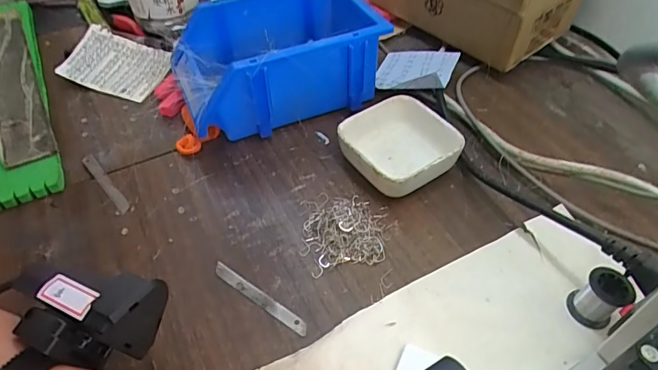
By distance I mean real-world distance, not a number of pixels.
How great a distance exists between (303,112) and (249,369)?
9.11 inches

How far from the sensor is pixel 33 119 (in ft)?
1.340

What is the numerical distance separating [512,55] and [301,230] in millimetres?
274

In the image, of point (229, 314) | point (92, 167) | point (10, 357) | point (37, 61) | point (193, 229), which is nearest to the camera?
point (10, 357)

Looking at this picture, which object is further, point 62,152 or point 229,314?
point 62,152

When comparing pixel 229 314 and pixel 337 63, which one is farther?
pixel 337 63

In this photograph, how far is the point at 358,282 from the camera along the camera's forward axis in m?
0.325

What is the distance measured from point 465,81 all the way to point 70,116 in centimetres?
38.9

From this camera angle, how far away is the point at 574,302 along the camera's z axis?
308 mm

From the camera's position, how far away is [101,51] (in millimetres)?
481

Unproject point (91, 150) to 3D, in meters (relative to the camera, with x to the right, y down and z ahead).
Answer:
(-0.208, -0.030, 0.408)

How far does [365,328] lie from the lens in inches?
11.56

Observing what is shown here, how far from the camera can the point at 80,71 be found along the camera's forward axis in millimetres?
481

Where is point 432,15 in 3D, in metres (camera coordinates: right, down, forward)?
(0.112, -0.183, 0.502)

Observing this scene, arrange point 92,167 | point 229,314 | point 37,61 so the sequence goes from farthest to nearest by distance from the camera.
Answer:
point 37,61, point 92,167, point 229,314

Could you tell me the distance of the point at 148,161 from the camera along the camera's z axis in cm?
39.9

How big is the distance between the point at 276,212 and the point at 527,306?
19.2 centimetres

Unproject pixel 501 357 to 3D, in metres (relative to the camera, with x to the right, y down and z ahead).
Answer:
(0.106, 0.105, 0.285)

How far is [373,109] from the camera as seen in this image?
41.3 cm

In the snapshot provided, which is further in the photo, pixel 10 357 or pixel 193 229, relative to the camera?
pixel 193 229

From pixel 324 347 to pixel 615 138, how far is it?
0.329m

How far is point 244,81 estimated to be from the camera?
0.371m

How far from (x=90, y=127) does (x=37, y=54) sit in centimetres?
12.0
